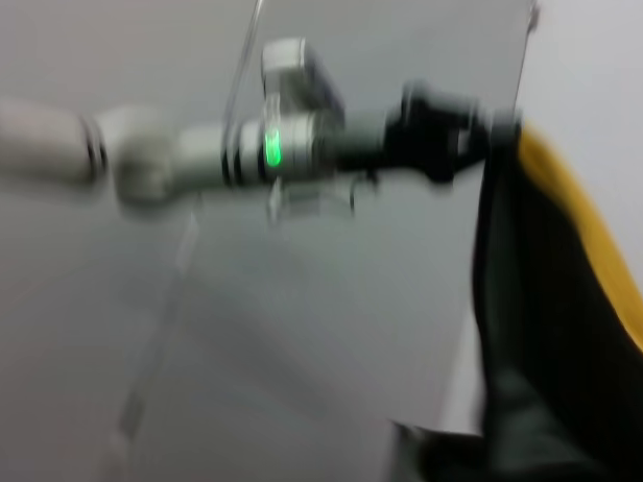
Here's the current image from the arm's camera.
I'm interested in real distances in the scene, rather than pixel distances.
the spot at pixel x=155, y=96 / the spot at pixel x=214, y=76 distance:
3 inches
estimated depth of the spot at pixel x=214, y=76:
28 inches
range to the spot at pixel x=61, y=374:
23 inches
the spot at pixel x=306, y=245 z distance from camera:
28 inches
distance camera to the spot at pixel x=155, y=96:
26 inches
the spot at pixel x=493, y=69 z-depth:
34 inches
